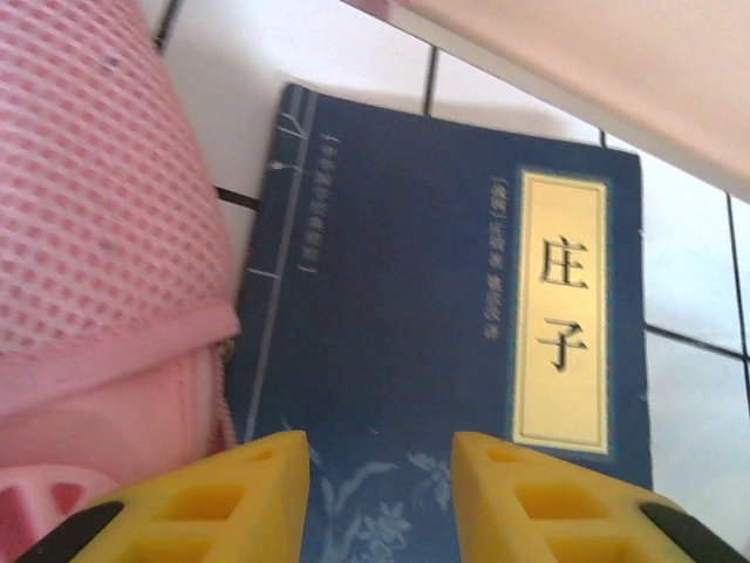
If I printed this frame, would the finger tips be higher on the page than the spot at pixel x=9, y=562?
yes
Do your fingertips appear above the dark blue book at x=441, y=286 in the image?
no
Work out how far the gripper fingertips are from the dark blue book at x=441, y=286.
6.7 cm
